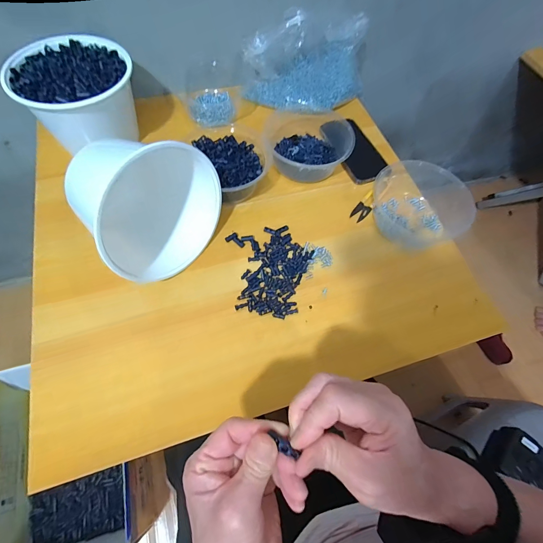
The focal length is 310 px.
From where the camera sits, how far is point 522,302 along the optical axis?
1.025 m

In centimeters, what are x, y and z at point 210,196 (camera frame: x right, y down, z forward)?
(-8.1, -10.1, 41.4)

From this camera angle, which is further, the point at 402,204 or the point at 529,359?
the point at 529,359

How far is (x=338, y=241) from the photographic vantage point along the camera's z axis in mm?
465

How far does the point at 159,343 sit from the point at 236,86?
49.4 centimetres

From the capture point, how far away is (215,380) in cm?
36.8

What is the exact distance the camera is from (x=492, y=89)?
0.886 metres

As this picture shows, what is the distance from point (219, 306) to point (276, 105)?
0.413 metres

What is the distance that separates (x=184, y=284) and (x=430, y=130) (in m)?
0.956

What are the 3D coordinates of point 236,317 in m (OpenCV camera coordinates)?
(-0.046, 0.060, 0.400)

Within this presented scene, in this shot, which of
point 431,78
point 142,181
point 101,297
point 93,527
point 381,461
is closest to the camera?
point 381,461

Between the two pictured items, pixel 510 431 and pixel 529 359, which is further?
pixel 529 359

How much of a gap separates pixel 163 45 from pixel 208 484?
0.658m

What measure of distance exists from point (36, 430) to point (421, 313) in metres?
0.485

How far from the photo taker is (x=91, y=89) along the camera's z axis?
439mm

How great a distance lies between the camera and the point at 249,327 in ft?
1.293

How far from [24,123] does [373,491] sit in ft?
2.494

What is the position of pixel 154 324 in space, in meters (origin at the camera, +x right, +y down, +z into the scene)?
(-0.154, 0.069, 0.403)

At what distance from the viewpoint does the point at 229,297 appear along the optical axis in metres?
0.413

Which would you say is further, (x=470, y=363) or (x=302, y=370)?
(x=470, y=363)

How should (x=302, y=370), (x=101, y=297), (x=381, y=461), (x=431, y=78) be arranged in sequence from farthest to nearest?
(x=431, y=78) → (x=101, y=297) → (x=302, y=370) → (x=381, y=461)

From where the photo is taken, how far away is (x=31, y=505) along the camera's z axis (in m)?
0.651

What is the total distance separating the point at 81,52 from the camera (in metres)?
0.466
